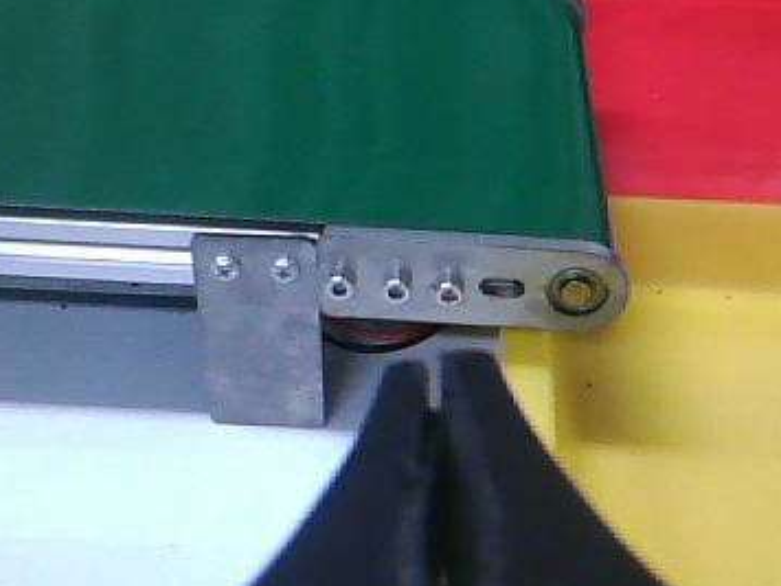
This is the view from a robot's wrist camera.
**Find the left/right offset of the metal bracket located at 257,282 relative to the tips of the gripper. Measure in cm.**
left: 4.9

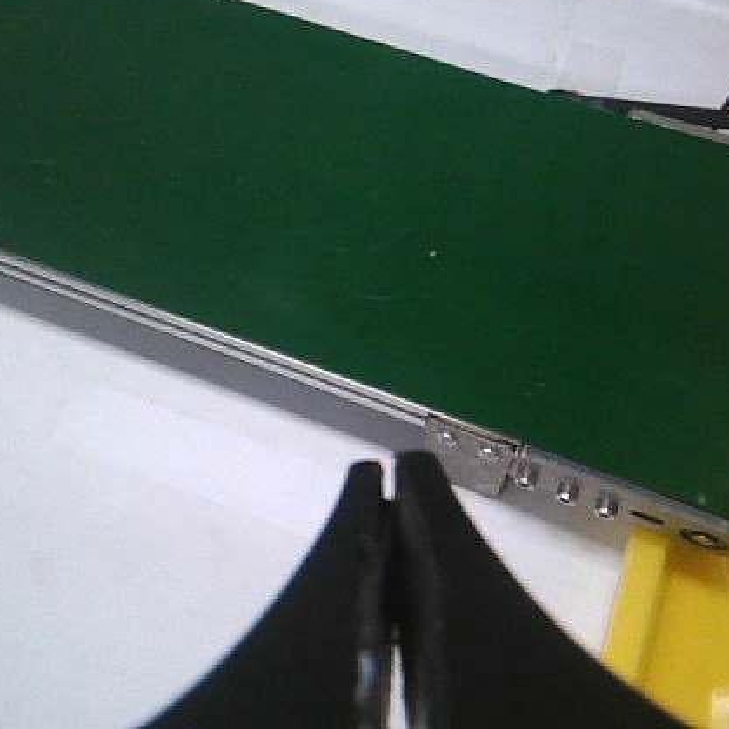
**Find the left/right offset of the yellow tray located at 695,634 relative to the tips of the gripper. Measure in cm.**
right: 11.6

